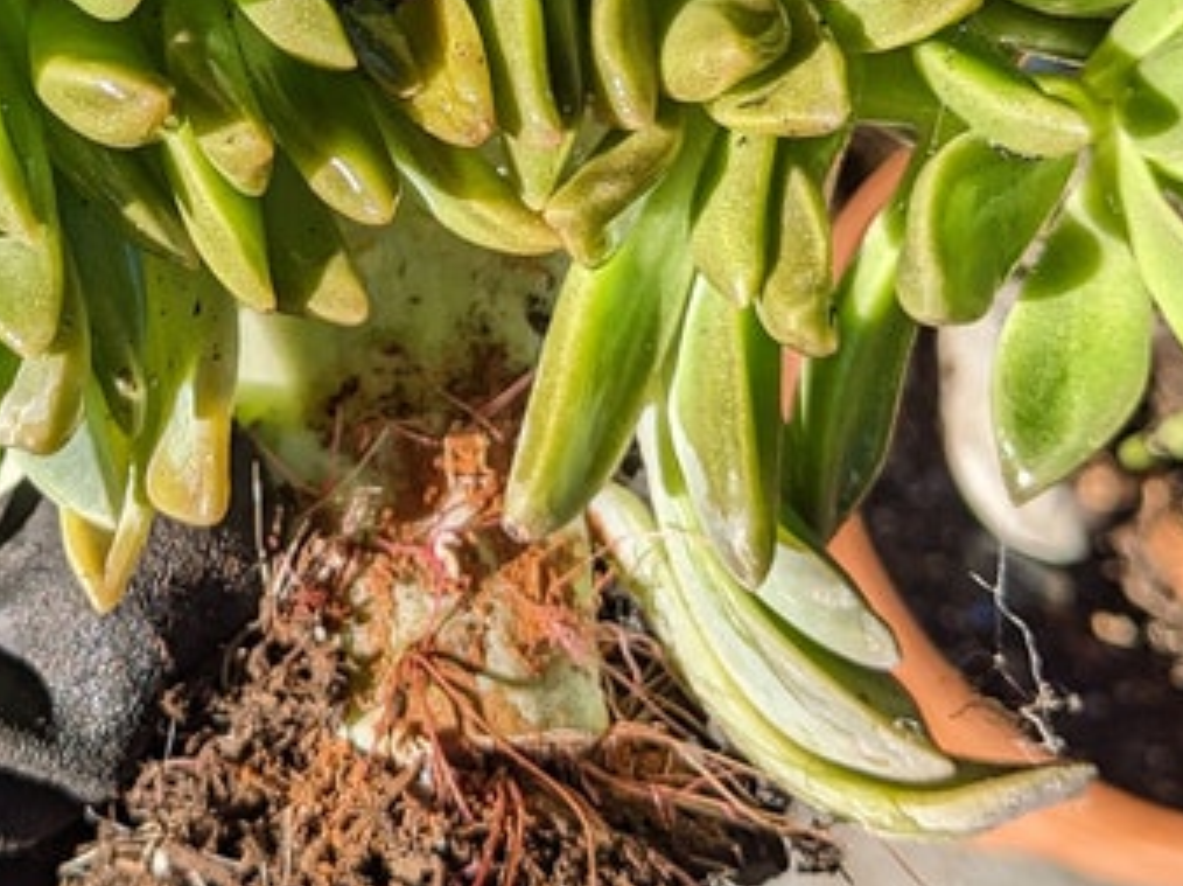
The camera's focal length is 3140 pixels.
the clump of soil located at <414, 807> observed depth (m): 0.381
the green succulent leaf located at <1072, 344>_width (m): 0.017
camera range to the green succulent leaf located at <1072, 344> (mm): 355
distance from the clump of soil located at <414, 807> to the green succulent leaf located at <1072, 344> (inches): 3.8
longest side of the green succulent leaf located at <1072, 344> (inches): 1.4
